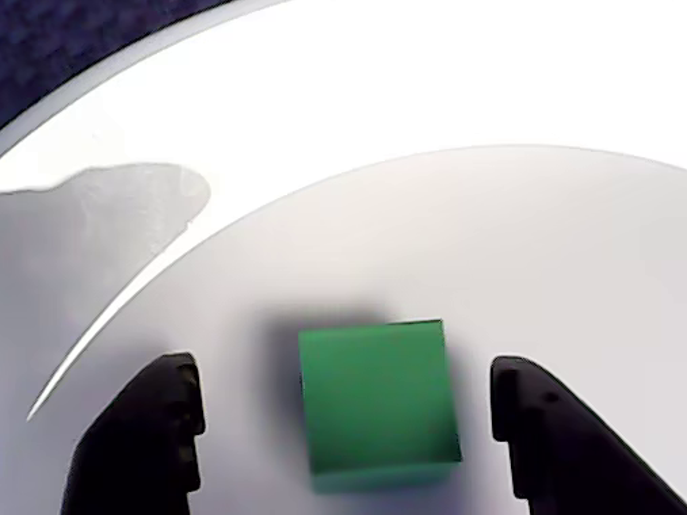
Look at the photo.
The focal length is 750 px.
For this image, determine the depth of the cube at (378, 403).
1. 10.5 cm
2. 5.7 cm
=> 1
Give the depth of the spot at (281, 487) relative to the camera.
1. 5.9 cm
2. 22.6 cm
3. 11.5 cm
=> 3
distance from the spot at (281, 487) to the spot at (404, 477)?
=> 2.1 cm
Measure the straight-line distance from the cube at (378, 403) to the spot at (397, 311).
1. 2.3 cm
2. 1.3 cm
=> 1
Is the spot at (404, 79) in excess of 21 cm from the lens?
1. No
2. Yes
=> 1
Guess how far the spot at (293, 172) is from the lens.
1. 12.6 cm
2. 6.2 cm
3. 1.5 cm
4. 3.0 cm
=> 1
